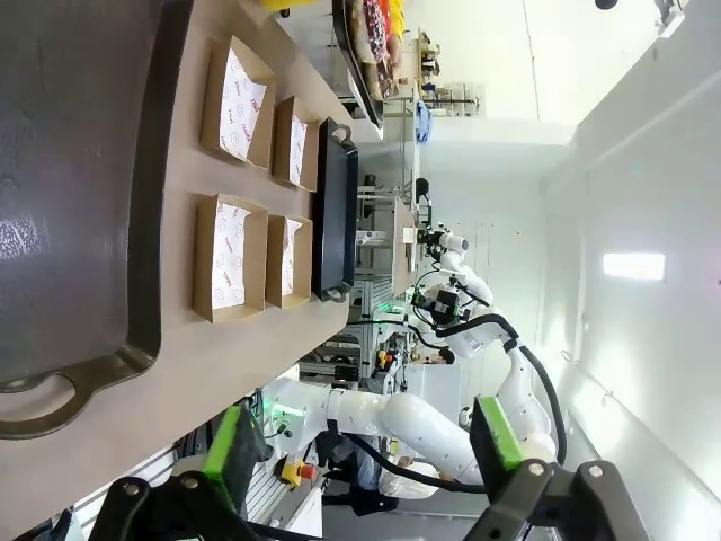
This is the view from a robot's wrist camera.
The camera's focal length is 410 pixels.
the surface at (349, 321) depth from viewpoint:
245.2 centimetres
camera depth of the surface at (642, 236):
248.2 centimetres
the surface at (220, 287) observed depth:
49.0 centimetres
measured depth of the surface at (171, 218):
38.8 centimetres
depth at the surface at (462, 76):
431.1 centimetres
